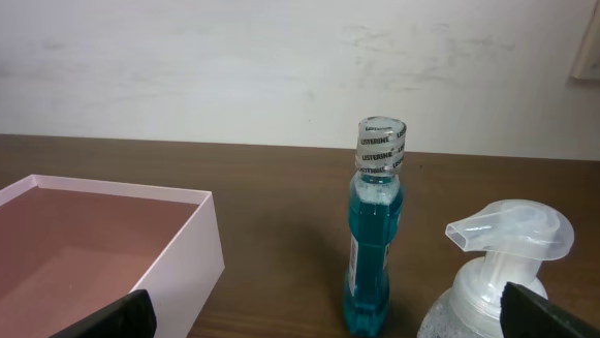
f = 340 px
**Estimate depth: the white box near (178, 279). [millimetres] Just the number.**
256

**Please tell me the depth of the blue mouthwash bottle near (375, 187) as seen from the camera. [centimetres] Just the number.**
21.6

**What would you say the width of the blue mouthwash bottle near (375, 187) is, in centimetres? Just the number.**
3.3

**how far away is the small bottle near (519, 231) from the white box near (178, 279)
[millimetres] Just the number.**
230

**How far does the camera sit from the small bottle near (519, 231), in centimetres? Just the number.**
13.8

